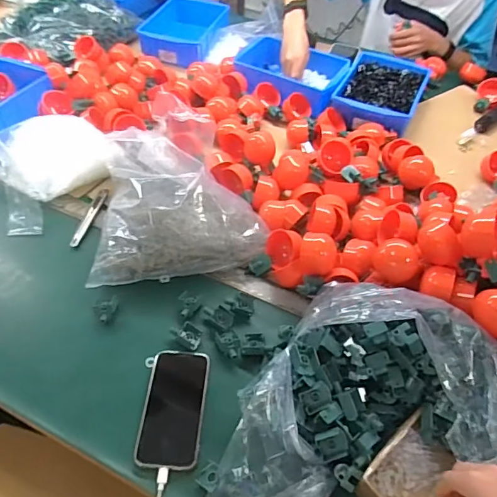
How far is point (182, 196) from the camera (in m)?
0.693
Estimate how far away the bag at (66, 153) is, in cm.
84.6
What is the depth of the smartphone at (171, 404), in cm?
57.3
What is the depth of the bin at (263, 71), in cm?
108.5
